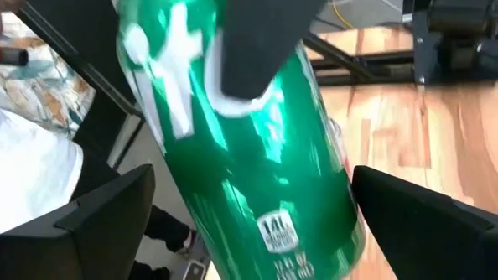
what in-plane offset gets the end effector aligned with the green can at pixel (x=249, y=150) in the wrist cam view
Reply in plain English. -> Approximately 6 mm to the left and 20 mm up.
At what distance from the camera does the green can appear? Reply in plain English. -> Its depth is about 83 mm.
